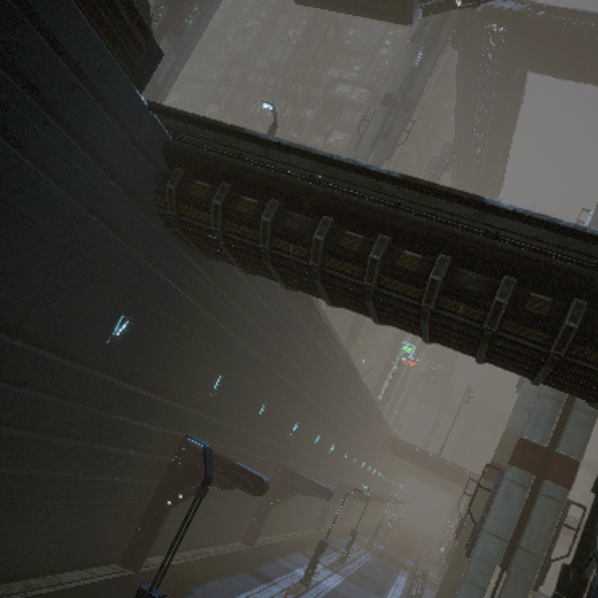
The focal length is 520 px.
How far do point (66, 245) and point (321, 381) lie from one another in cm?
2137

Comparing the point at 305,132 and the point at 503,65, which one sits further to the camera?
the point at 305,132

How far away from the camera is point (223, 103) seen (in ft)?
224

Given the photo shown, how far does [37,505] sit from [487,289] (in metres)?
12.5

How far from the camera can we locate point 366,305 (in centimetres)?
1226

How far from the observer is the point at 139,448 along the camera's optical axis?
54.1 feet

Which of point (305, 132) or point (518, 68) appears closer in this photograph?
point (518, 68)

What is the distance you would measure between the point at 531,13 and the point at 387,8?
21350 millimetres

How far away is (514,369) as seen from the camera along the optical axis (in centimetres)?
1156

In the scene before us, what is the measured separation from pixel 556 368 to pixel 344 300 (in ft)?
16.8

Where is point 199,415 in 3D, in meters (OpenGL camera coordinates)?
(-3.70, -4.45, -19.12)

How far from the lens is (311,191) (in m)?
11.7

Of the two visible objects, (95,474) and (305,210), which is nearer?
(305,210)

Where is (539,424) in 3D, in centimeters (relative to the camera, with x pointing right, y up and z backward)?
(881, -465, -1796)

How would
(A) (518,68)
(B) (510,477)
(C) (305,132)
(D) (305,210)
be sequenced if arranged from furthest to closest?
(C) (305,132) > (A) (518,68) > (B) (510,477) > (D) (305,210)

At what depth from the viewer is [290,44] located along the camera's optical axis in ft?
222

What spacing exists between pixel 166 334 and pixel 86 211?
17.2 ft

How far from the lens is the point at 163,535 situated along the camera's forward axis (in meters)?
20.1

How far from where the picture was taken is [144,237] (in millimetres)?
13676

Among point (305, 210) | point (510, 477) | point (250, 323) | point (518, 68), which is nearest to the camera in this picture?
point (305, 210)

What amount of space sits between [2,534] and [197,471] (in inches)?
256

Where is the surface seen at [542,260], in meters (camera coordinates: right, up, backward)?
(4.66, 0.68, -9.78)

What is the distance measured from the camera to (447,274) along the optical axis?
34.2 feet
